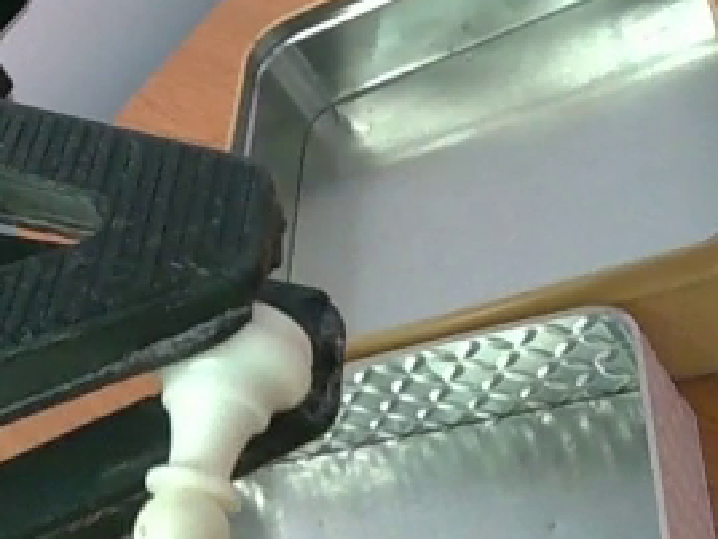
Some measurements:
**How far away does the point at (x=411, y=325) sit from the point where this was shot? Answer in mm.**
312 millimetres

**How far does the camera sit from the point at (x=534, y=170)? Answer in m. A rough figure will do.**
0.41 metres

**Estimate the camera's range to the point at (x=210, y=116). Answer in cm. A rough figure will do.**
54 centimetres

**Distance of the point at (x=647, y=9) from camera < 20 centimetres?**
No

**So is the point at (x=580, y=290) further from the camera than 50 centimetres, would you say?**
No

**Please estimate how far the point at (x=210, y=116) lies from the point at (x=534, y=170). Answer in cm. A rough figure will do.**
20 centimetres

